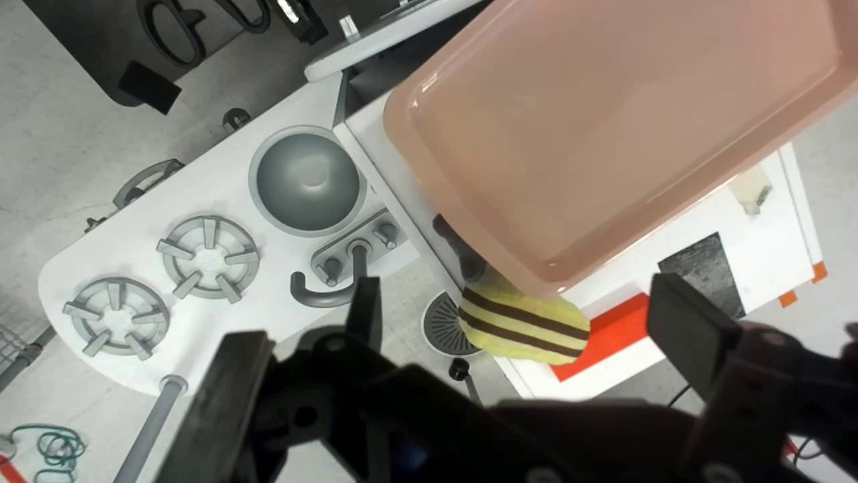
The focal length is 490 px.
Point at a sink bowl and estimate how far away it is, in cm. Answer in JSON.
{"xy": [308, 183], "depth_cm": 71.7}
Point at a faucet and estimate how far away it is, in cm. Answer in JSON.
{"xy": [314, 299], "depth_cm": 58.6}
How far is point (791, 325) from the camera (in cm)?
152.3
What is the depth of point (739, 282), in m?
0.39
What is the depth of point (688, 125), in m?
0.26
